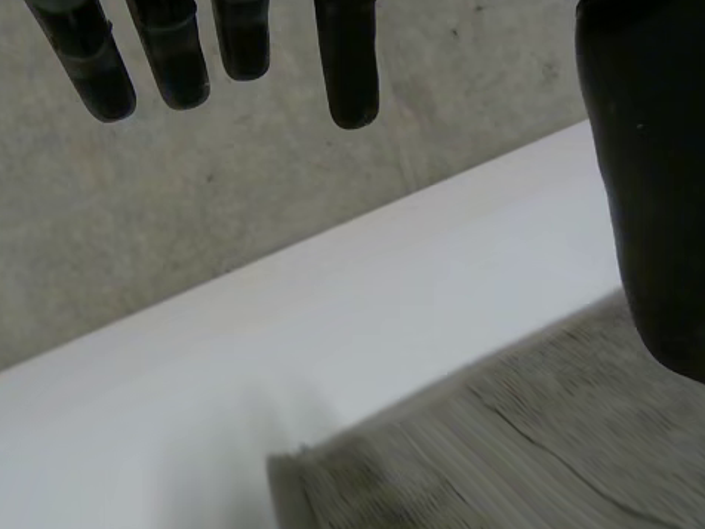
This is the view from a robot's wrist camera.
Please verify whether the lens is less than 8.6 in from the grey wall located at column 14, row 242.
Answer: No
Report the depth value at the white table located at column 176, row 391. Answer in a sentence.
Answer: It's roughly 16.1 in from the lens.
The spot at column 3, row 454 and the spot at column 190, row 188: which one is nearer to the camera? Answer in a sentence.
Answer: I'd say the spot at column 3, row 454.
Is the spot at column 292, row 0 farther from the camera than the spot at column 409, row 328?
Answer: Yes
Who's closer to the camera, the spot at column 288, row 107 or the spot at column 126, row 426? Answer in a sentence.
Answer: The spot at column 126, row 426 is the nearer one.
